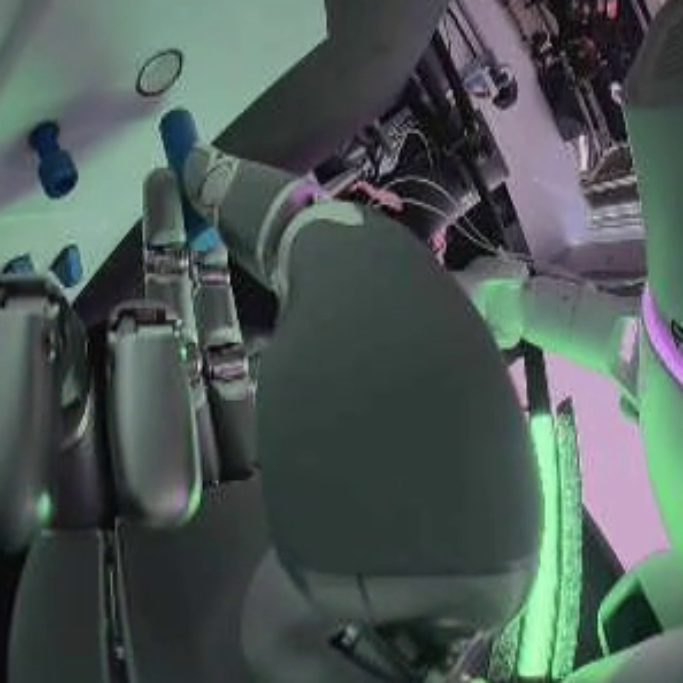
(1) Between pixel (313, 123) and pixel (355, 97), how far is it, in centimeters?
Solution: about 7.1 cm
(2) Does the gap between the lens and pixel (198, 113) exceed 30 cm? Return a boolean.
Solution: false
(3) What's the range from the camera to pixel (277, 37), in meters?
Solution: about 0.133 m
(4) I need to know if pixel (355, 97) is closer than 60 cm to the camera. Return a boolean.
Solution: true
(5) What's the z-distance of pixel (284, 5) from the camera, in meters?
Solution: about 0.113 m
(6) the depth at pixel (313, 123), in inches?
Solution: about 12.6 in
